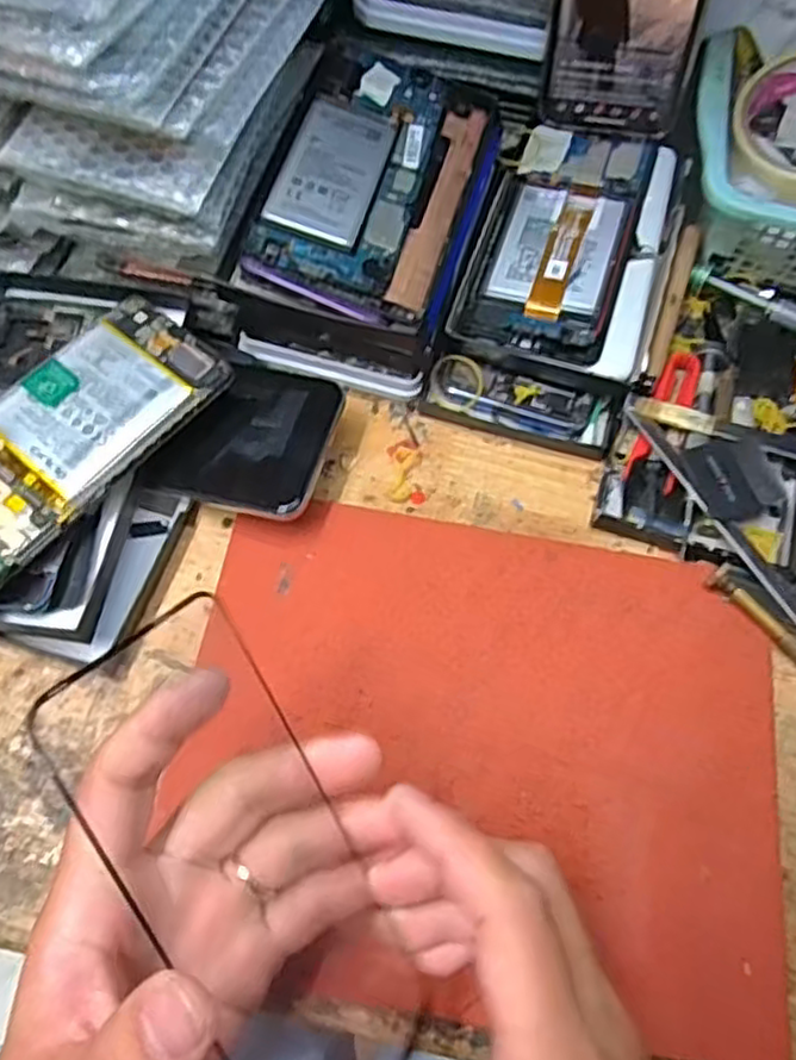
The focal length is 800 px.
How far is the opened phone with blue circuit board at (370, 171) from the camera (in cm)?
40.1
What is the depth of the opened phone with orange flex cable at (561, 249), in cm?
42.7
